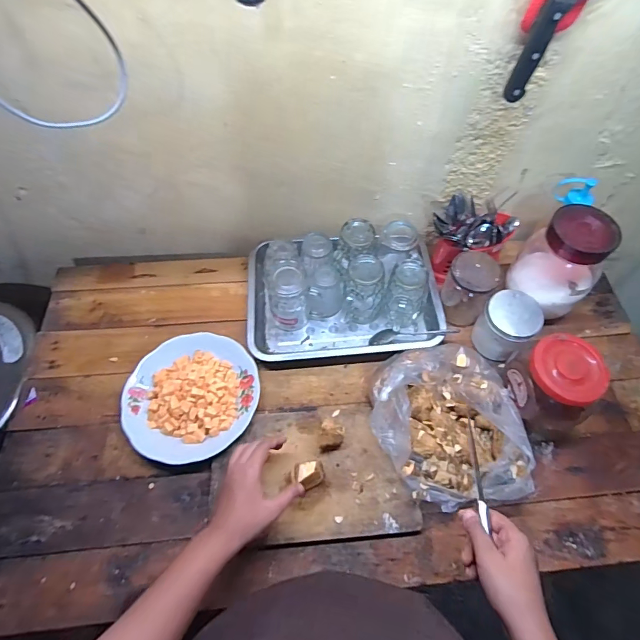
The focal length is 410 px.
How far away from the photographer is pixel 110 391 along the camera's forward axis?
0.718 metres

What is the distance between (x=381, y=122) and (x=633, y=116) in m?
0.404

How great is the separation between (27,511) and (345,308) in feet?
1.844

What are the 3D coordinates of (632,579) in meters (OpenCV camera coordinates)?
(0.887, 0.733, 1.150)

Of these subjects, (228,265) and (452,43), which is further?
(228,265)

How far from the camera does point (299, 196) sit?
27.77 inches

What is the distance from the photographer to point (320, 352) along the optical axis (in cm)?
71.9

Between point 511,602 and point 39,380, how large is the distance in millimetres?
744

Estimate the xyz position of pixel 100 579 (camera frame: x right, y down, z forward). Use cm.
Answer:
(-29.5, 34.9, 58.9)

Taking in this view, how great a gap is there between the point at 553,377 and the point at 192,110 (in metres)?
0.644

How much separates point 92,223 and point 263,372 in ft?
1.439

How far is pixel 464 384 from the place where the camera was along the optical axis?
25.90 inches

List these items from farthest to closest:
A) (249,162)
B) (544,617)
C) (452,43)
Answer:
(249,162) → (452,43) → (544,617)

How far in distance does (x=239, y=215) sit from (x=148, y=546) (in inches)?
21.19

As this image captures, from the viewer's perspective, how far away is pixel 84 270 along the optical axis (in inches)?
32.74

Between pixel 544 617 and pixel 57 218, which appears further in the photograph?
pixel 57 218

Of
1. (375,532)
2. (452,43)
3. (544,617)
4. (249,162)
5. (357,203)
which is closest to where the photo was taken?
(544,617)

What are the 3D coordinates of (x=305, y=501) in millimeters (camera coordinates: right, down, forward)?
(-19, 263, 610)

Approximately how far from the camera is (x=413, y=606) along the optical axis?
37.1 centimetres

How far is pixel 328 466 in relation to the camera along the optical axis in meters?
0.632

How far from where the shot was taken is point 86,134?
0.603m

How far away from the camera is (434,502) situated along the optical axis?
1.947 feet

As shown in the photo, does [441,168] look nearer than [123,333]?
Yes
